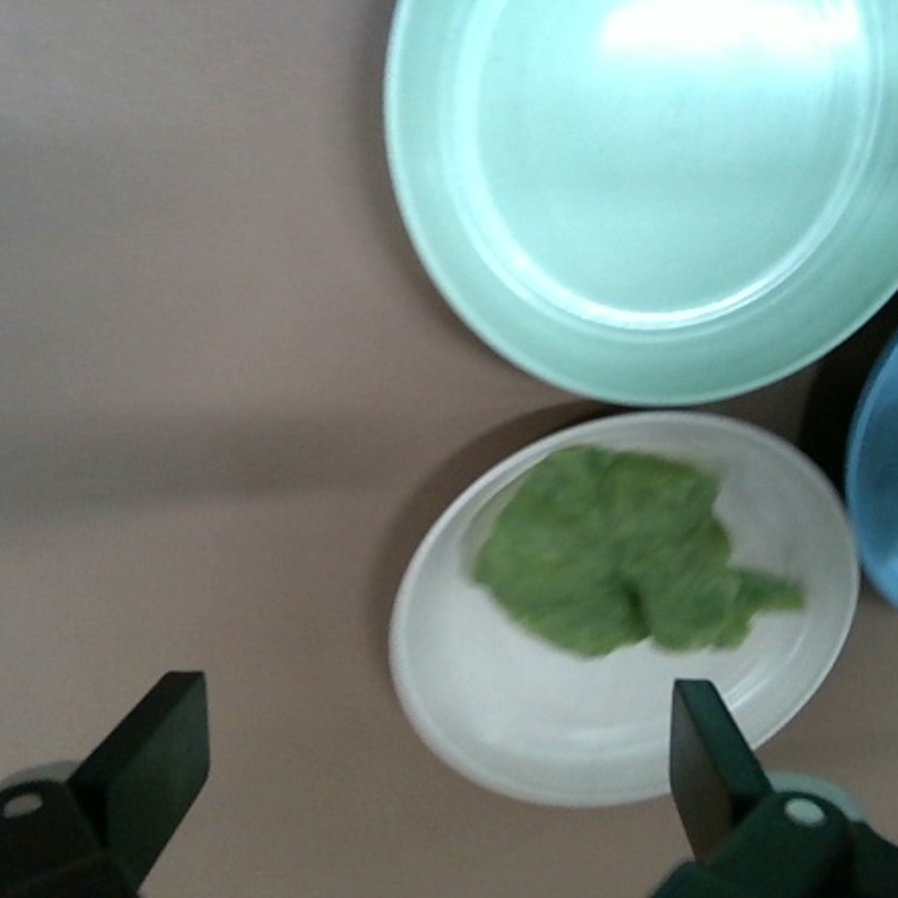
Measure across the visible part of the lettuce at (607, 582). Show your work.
Real span ~ 9.3 cm
Opposite edges: (538, 635), (714, 502)
Apparent span = sqrt((714 - 538)**2 + (635 - 502)**2) = 221 px
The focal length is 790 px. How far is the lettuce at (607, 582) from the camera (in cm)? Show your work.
Depth = focal length * real span / apparent span = 790 * 9.3 / 221 = 33.2 cm
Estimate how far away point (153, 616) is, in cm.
32.3
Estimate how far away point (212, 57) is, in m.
0.246
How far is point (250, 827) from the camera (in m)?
0.376
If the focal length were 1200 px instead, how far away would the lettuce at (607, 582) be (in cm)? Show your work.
Depth = focal length * real span / apparent span = 1200 * 9.3 / 221 = 50.5 cm
